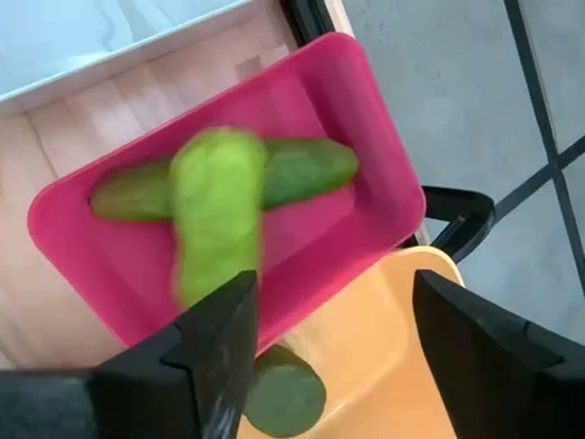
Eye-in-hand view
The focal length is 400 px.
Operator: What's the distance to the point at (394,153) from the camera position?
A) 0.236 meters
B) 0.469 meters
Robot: A
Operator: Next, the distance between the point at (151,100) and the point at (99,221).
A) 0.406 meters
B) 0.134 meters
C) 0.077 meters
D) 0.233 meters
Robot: C
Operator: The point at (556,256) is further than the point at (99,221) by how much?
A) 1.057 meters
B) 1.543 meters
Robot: B
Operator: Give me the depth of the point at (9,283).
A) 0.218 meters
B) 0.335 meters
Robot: A
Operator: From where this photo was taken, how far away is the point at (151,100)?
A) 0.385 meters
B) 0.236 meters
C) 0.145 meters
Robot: B
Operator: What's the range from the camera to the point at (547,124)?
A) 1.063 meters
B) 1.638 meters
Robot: B
